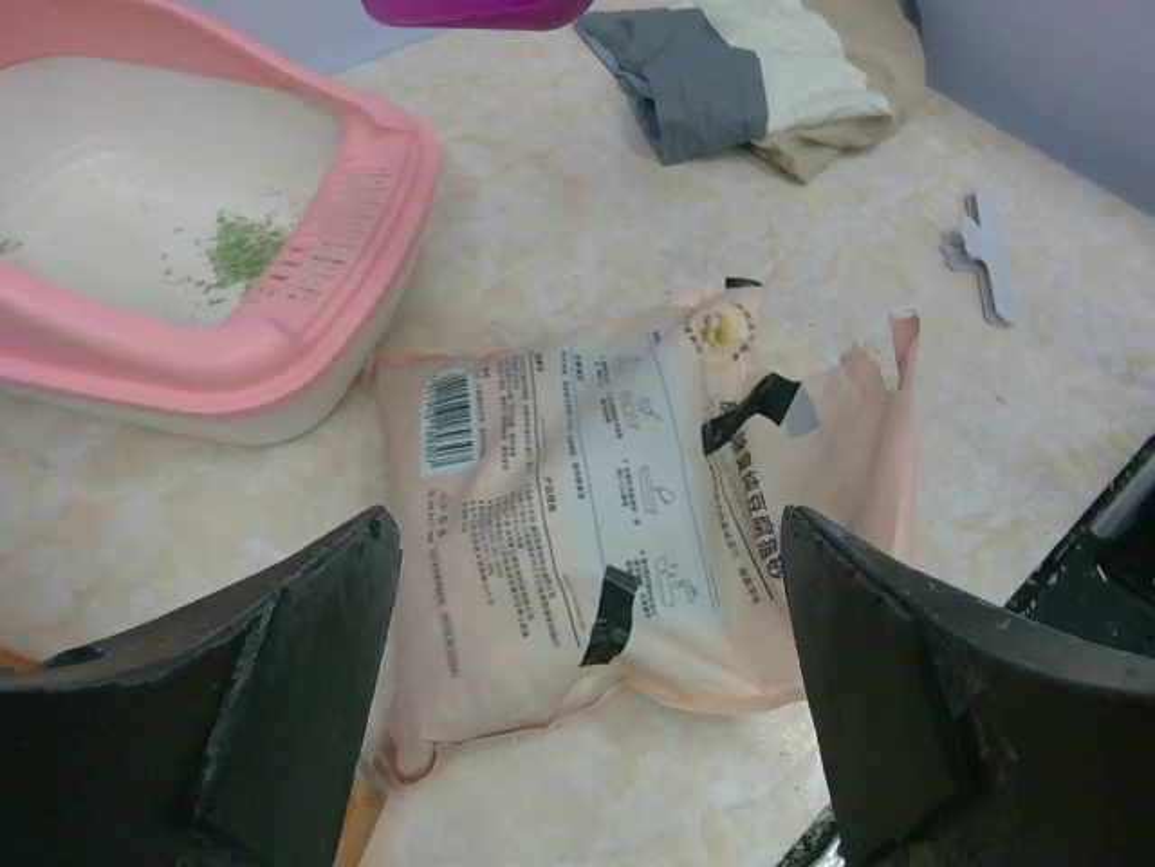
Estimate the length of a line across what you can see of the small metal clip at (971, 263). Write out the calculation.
Actual size ≈ 4.0 cm
Endpoints: (952, 268), (1003, 256)
Size in pixels = √((1003 − 952)² + (268 − 256)²) = 52 px
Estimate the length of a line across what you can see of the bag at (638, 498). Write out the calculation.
Actual size ≈ 21.2 cm
Endpoints: (603, 326), (681, 706)
Size in pixels = √((681 − 603)² + (706 − 326)²) = 388 px
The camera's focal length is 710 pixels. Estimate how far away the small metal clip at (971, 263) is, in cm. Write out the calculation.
Depth = focal length × actual size / size in pixels = 710 × 4.0 / 52 = 54.6 cm
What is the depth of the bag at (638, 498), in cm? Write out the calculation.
Depth = focal length × actual size / size in pixels = 710 × 21.2 / 388 = 38.8 cm
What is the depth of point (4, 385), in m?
0.390
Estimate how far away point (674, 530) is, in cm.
35.8
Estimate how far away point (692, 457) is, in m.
0.373
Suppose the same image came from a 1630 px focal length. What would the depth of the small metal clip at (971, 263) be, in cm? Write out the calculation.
Depth = focal length × actual size / size in pixels = 1630 × 4.0 / 52 = 125.4 cm
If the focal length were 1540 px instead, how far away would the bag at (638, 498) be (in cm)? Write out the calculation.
Depth = focal length × actual size / size in pixels = 1540 × 21.2 / 388 = 84.1 cm
